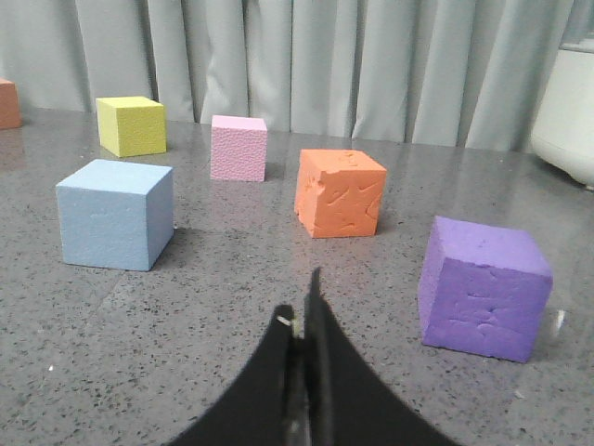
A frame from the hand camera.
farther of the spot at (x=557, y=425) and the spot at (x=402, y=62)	The spot at (x=402, y=62)
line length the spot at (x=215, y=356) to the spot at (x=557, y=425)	17.4cm
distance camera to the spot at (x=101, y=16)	69.6cm
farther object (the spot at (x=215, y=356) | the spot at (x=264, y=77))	The spot at (x=264, y=77)
